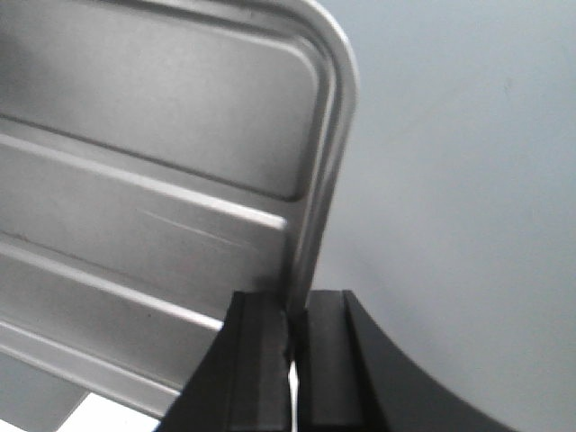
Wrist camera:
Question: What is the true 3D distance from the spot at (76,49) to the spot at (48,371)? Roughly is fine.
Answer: 102 millimeters

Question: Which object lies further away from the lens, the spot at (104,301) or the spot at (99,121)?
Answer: The spot at (104,301)

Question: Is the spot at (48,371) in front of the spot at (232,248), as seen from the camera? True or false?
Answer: False

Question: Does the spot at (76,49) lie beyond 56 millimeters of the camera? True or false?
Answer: True

